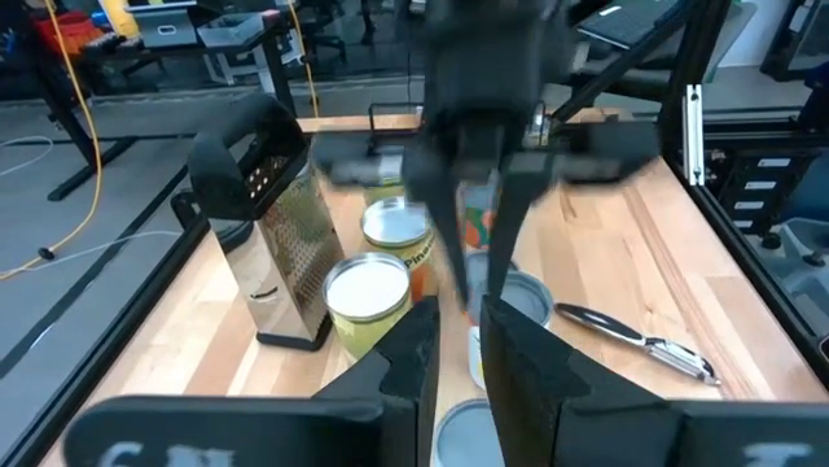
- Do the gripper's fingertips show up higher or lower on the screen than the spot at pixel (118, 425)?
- The gripper's fingertips are higher in the image.
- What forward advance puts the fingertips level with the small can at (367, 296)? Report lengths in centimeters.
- Around 18.7 cm forward.
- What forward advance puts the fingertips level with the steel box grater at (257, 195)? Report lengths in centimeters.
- Around 24.5 cm forward.
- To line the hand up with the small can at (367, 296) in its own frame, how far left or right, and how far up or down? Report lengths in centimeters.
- The gripper should go 4.9 cm left and 9.5 cm down.
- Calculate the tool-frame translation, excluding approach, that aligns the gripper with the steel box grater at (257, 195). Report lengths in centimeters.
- It's 14.6 cm left and 3.1 cm down.
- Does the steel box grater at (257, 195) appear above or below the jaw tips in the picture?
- In the picture, the steel box grater at (257, 195) is above the jaw tips.
